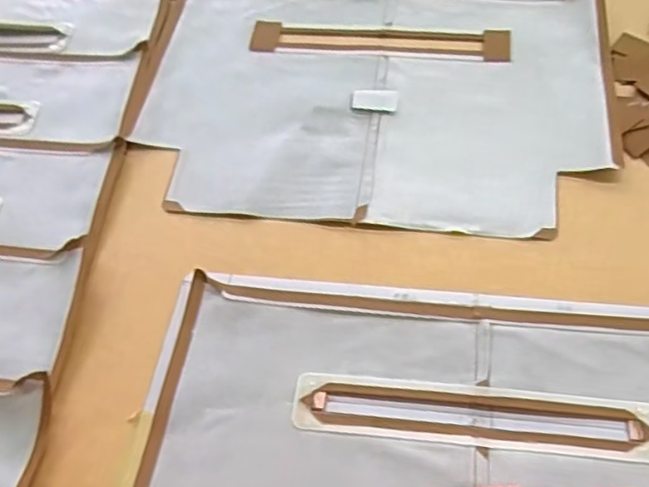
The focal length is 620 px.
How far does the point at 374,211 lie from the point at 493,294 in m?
0.096

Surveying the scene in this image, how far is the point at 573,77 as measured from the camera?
446 millimetres

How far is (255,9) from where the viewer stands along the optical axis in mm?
520

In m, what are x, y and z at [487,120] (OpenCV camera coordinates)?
(0.117, -0.088, 0.437)

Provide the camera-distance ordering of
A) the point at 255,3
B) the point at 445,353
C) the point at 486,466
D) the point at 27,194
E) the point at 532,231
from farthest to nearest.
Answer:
the point at 255,3 > the point at 27,194 > the point at 532,231 > the point at 445,353 > the point at 486,466

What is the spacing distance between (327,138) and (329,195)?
0.048m

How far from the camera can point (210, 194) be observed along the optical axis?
433 millimetres

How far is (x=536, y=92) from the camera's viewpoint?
0.443 metres

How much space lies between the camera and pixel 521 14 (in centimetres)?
48.1

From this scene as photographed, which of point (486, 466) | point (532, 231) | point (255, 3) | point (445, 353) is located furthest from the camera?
point (255, 3)

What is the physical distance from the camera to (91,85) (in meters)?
0.491

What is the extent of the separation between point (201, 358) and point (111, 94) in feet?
0.753

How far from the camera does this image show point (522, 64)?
0.458 meters

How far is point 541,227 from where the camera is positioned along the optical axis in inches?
15.35

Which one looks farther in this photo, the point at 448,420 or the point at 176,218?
the point at 176,218

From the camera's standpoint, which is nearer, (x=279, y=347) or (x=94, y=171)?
(x=279, y=347)

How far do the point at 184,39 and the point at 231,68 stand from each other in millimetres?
54

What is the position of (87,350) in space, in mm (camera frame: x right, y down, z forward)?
(-142, 65, 379)

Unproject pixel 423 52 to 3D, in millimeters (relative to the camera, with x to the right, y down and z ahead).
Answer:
(78, -148, 476)

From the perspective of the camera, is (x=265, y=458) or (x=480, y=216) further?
(x=480, y=216)

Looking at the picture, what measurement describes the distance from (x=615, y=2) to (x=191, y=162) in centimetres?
35.0

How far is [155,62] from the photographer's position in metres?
0.496

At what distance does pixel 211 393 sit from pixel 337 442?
0.079m
